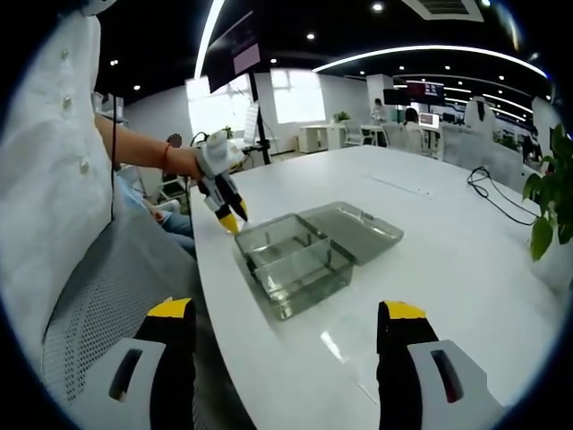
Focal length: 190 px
the spot at pixel (312, 90) depth value: 467.2 cm
the spot at pixel (362, 218) to the spot at pixel (329, 163) dist: 54.1 cm
depth separation the spot at pixel (329, 163) to the spot at pixel (168, 217): 27.8 cm
the spot at pixel (219, 199) range from camera: 34.5 cm
camera range to the spot at pixel (325, 90): 478.4 cm
distance between the spot at pixel (168, 217) and the spot at pixel (325, 90): 574.4 cm
